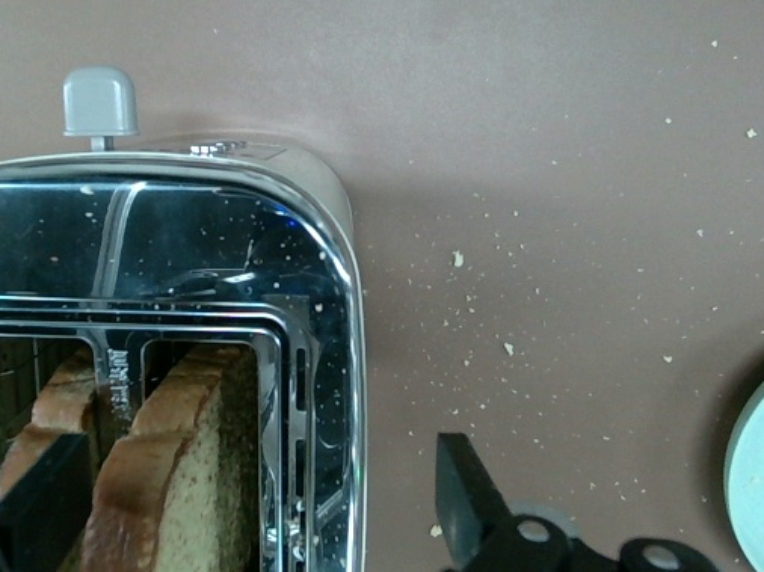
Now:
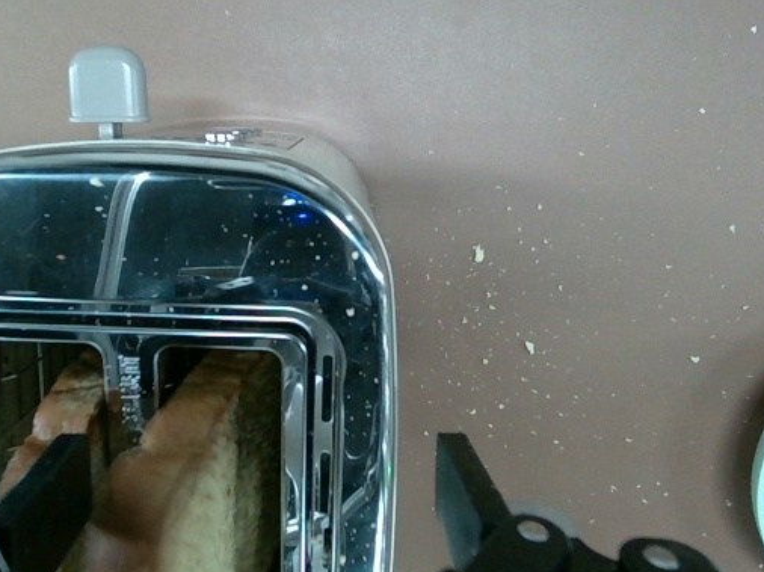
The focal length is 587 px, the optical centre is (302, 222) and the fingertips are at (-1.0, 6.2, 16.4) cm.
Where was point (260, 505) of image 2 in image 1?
[240, 497]
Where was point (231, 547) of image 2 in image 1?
[212, 532]
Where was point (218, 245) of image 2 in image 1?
[197, 247]
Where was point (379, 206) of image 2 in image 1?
[362, 213]
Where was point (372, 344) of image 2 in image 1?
[338, 337]
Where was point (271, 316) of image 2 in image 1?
[247, 312]
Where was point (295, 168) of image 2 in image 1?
[270, 177]
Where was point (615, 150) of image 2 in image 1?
[586, 158]
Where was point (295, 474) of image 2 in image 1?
[271, 460]
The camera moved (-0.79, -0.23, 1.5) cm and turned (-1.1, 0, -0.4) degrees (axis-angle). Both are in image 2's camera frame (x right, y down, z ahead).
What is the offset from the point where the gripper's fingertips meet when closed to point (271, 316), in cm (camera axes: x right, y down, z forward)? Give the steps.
In image 1: (247, 312)
Lens distortion: small
Corrected for the turn = (247, 312) rotated by (1.1, 0, 0.4) degrees = (247, 300)
Shift in x = 247 - 271 = -24 px
Pixels from centre = 247 - 302 = -55 px
Depth = (focal length * move right - pixels from centre * move ahead) / shift = (587 * (-0.79) - (-55) * 1.5) / (-24) = (-463.73 - (-82.5)) / (-24) = -381.23 / (-24) = 15.9 cm
Right of the camera = (x - centre x) * depth / focal length = (271 - 302) * 15.9 / 587 = -0.8 cm
Down from the camera = (y - centre y) * depth / focal length = (316 - 222) * 15.9 / 587 = 2.5 cm
From the fingertips = (right, down, depth) - fingertips = (-0.8, 2.5, 15.9) - (-1.0, 6.2, 16.4) = (0.2, -3.7, -0.5) cm
If I closed now, would that point be between the fingertips? no
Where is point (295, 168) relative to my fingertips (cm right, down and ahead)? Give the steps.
In image 1: (270, 177)
Lens distortion: small
Corrected for the turn = (270, 177) rotated by (1.1, 0, 0.4) degrees = (270, 165)
Shift in x = 270 - 295 = -25 px
Pixels from centre = 270 - 302 = -32 px
Depth = (focal length * move right - pixels from centre * move ahead) / shift = (587 * (-0.79) - (-32) * 1.5) / (-25) = (-463.73 - (-48)) / (-25) = -415.73 / (-25) = 16.6 cm
Right of the camera = (x - centre x) * depth / focal length = (295 - 302) * 16.6 / 587 = -0.2 cm
Down from the camera = (y - centre y) * depth / focal length = (168 - 222) * 16.6 / 587 = -1.5 cm
From the fingertips = (right, down, depth) - fingertips = (-0.2, -1.5, 16.6) - (-1.0, 6.2, 16.4) = (0.8, -7.7, 0.2) cm
If I closed now, would that point be between the fingertips? no
